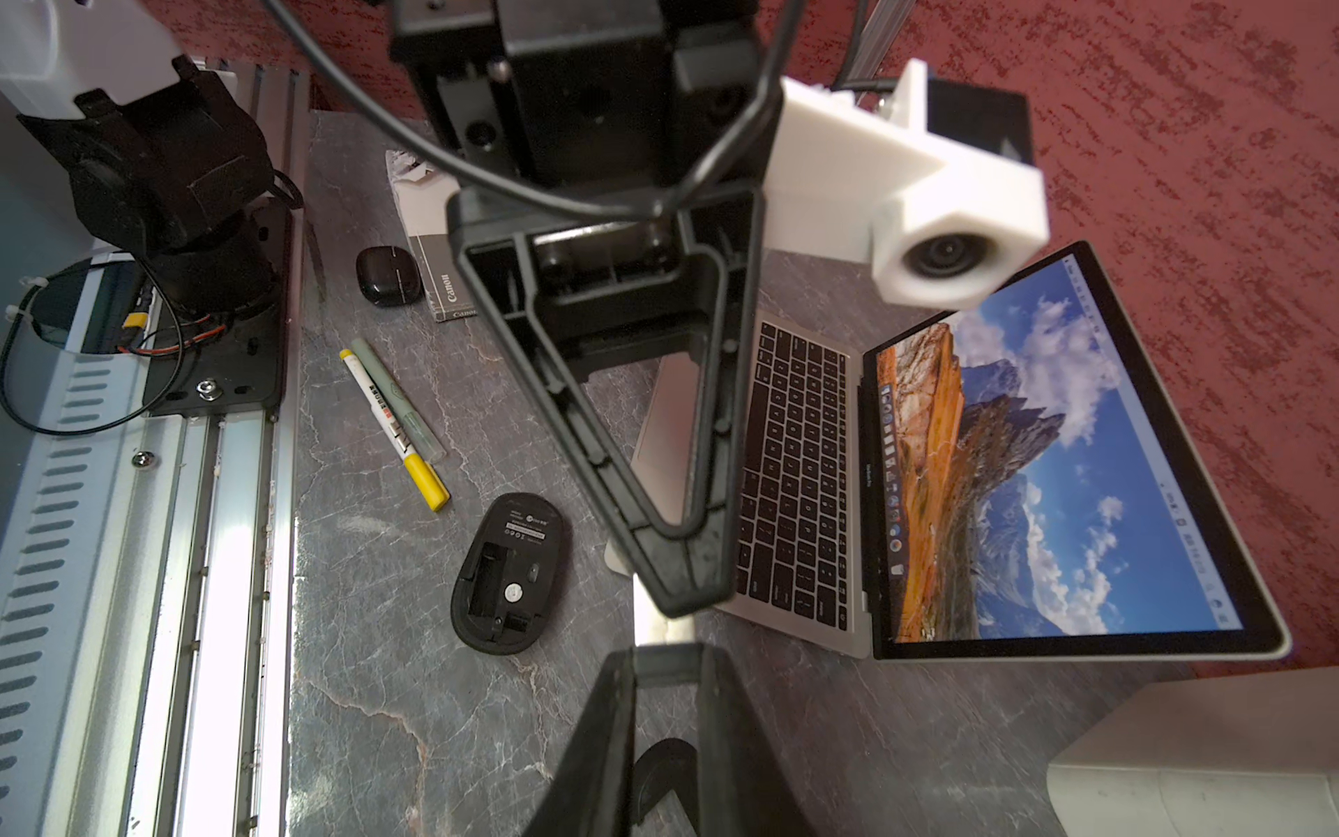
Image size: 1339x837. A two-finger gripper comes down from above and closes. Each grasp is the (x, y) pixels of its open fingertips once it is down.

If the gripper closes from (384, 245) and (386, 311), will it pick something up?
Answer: Yes

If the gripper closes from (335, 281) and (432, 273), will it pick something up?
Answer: No

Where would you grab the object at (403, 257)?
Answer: [[393, 319], [395, 238]]

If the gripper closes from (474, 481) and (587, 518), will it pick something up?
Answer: No

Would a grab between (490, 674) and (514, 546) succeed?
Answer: No

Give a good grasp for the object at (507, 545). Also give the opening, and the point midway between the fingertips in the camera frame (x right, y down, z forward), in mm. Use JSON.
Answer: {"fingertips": [[450, 571], [566, 599]], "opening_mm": 77, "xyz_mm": [-100, 108, 310]}

